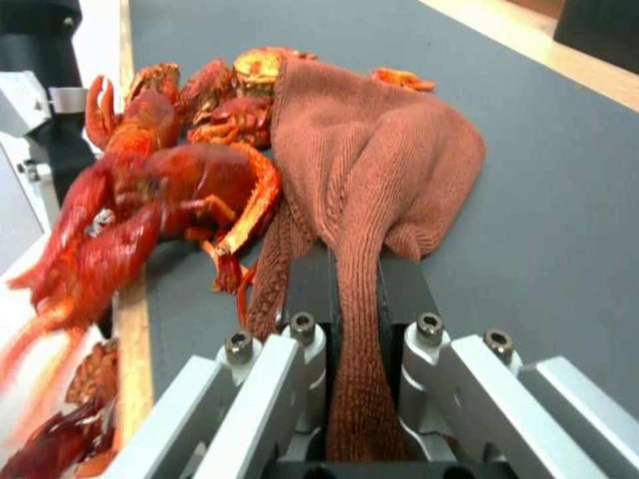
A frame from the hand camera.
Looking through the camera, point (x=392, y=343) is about 4 inches away.
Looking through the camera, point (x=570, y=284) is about 6 inches away.
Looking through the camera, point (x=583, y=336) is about 5 inches away.
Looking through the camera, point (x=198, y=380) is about 3 inches away.
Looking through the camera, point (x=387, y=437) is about 4 inches away.
